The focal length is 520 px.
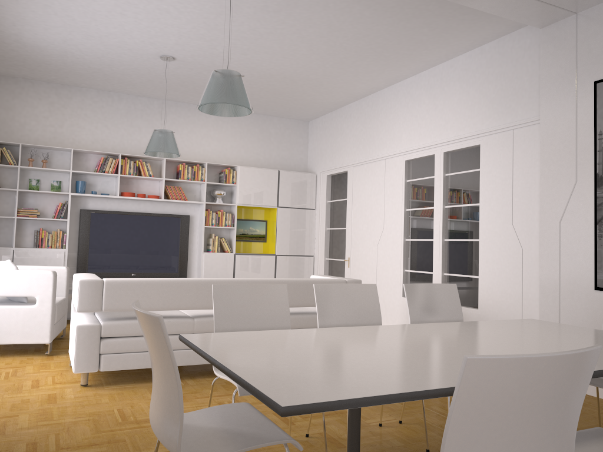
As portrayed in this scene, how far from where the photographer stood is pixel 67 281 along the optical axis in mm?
6055

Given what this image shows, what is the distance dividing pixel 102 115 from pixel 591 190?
6.85 meters

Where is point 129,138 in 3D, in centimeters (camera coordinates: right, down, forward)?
(-274, -123, 833)

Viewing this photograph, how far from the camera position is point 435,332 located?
9.19ft

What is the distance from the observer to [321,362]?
199 centimetres

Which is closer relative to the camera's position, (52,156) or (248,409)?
(248,409)

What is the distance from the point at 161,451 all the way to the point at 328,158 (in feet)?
21.8

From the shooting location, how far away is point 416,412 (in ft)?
12.3

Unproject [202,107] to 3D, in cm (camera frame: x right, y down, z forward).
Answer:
(-82, -89, 433)

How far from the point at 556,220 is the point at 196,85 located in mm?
5295

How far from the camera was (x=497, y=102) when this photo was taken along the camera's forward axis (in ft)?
18.6

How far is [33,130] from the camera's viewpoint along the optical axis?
25.4 ft

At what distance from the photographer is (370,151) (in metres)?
7.85

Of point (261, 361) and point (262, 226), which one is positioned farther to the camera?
point (262, 226)

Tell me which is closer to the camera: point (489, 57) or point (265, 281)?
point (265, 281)

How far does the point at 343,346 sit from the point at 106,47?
5.46 metres

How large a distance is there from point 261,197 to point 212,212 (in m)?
0.87

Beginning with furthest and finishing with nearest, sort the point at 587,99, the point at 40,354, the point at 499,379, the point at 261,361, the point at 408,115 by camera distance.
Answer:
the point at 408,115 > the point at 40,354 > the point at 587,99 > the point at 261,361 > the point at 499,379

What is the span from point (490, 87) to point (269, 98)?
367 centimetres

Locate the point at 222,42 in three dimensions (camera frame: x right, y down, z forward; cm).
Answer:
(-91, -201, 606)

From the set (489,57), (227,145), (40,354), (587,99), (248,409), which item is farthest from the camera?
(227,145)

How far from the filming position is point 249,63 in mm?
6756

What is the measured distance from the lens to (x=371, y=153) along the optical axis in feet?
25.7
